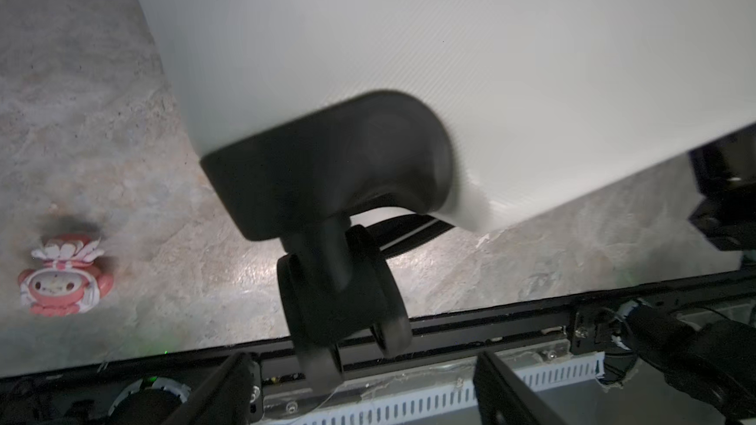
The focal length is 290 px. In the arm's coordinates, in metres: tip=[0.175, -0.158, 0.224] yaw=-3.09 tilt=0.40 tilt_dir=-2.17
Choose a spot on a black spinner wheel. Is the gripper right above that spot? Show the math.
Black spinner wheel: at (339, 311)
Where the gripper would land: (358, 338)
Gap right in the picture ≈ -0.007 m
Gap up in the picture ≈ 0.009 m
Picture right, in the arm's axes = (cos(yaw), sin(yaw)) = (cos(-3.09), sin(-3.09)) = (-0.999, -0.052)
Picture up, in the arm's axes = (-sin(yaw), cos(yaw)) = (0.052, -0.999)
Move = gap right × picture right + gap up × picture up = -0.007 × (-0.999, -0.052) + 0.009 × (0.052, -0.999) = (0.007, -0.009) m
Target = tip + move = (0.175, -0.158) + (0.007, -0.009) = (0.182, -0.167) m
Distance to move = √(0.007² + (-0.009)²) = 0.011 m
Lined up (within 0.02 m)? 0.011 < 0.02, so yes
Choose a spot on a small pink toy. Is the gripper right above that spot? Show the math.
Small pink toy: at (61, 284)
Where the gripper would land: (358, 338)
Gap right in the picture ≈ -0.197 m
Gap up in the picture ≈ -0.035 m (measured in the arm's xy plane; from this camera angle, the point appears above the landing spot)
Picture right, in the arm's axes = (cos(yaw), sin(yaw)) = (cos(-3.09), sin(-3.09)) = (-0.999, -0.052)
Picture up, in the arm's axes = (-sin(yaw), cos(yaw)) = (0.052, -0.999)
Move = gap right × picture right + gap up × picture up = -0.197 × (-0.999, -0.052) + (-0.035) × (0.052, -0.999) = (0.195, 0.045) m
Target = tip + move = (0.175, -0.158) + (0.195, 0.045) = (0.370, -0.113) m
Distance to move = √(0.195² + 0.045²) = 0.200 m
Lined up (within 0.02 m)? 0.200 ≥ 0.02, so no
